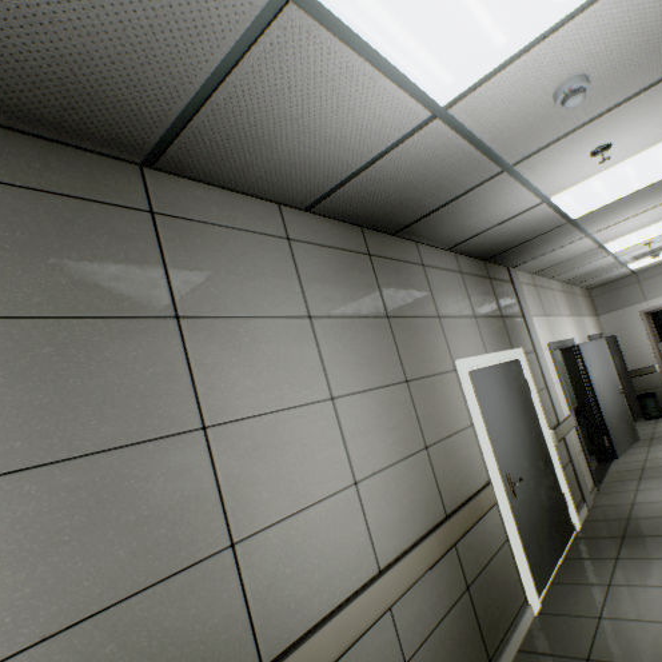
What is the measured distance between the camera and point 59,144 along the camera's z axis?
179 centimetres

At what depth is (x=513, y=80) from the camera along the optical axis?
205 cm

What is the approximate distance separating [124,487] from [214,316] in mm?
820

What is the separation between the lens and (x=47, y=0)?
4.21 ft

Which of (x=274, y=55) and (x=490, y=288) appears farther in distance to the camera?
(x=490, y=288)

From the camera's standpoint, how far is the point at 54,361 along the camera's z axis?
1.50m

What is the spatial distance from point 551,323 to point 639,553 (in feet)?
12.1

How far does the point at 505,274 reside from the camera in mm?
5546

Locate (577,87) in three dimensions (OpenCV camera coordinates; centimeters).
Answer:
(123, -120, 214)

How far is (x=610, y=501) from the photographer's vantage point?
510cm

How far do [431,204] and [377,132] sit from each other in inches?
43.1

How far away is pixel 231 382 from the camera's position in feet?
6.45

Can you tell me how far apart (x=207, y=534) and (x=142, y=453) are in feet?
1.34

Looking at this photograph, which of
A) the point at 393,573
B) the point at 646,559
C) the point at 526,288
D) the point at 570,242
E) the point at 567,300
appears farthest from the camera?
the point at 567,300

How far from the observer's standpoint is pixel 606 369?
755 cm

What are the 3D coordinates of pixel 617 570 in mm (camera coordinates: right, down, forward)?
(2567, 2145, 3490)

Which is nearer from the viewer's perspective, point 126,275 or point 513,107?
point 126,275

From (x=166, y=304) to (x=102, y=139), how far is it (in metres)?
0.67

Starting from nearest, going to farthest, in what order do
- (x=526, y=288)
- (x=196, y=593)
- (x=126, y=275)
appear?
(x=196, y=593), (x=126, y=275), (x=526, y=288)

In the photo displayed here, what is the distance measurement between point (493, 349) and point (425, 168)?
2.43 m

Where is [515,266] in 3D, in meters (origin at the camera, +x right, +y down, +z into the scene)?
(2.55, -0.87, 5.76)

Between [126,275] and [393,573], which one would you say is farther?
[393,573]

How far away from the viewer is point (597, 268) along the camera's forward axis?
25.1ft
